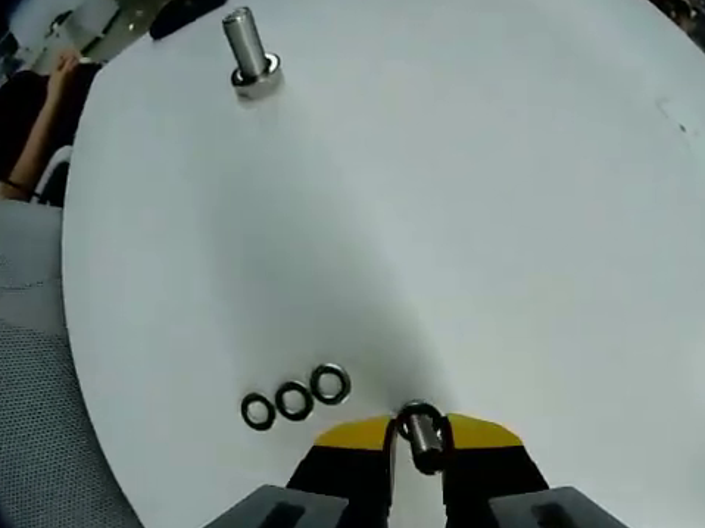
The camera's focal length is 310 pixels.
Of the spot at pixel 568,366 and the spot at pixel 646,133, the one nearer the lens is the spot at pixel 568,366.
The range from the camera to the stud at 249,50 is 0.157 m.
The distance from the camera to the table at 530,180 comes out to 0.154 m.
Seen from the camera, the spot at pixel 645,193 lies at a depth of 0.146 m.
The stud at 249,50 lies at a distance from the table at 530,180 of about 0.192 m.
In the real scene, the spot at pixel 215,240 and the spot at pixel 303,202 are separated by 0.054 m, point to point.
